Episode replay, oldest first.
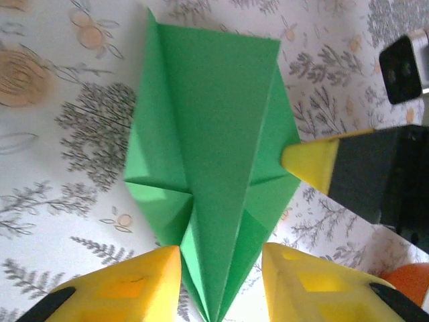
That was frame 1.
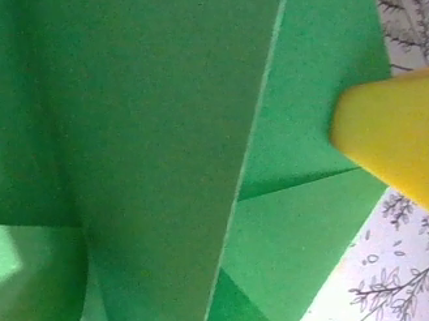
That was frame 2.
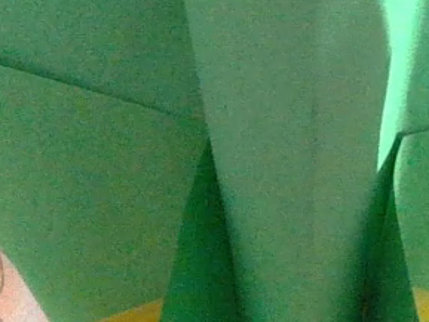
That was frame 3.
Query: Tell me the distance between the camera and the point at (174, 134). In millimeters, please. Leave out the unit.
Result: 88
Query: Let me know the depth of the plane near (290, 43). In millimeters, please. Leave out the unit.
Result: 66
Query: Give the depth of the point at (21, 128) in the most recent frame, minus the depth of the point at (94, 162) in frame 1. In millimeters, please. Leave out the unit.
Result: -52
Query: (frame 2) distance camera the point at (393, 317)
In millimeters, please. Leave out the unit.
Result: 193
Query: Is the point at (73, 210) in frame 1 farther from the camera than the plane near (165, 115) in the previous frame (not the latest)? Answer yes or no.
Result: Yes
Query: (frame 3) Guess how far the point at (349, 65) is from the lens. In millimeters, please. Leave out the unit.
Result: 69
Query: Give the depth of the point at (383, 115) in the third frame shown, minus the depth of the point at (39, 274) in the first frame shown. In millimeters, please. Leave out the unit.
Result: -55
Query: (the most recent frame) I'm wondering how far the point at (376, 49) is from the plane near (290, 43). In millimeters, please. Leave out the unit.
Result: 13
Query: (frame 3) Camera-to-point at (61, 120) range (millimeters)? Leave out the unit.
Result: 90
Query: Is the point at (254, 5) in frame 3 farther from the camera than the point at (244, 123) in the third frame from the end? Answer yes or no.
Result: No
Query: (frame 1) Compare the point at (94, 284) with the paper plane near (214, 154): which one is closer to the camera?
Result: point at (94, 284)
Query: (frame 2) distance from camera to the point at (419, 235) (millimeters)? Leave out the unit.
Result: 194
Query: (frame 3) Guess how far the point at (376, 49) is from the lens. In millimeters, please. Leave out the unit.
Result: 72
